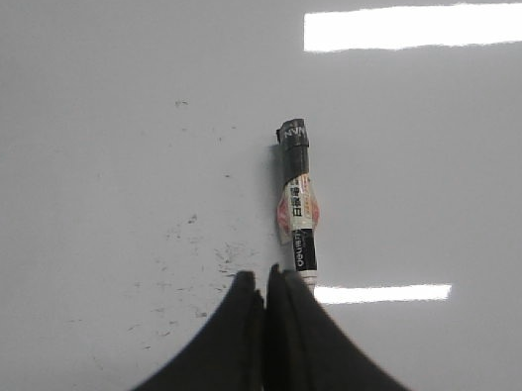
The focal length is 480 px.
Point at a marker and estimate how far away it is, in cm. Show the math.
Pixel: (299, 212)
Opposite edges: (278, 206), (317, 205)
Apparent span = sqrt((317 - 278)^2 + (206 - 205)^2) = 39 px
Real span ≈ 2.7 cm
Distance = focal length * real span / apparent span = 480 * 2.7 / 39 = 33.2 cm
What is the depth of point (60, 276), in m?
0.339
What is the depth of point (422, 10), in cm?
39.8
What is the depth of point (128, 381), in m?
0.323
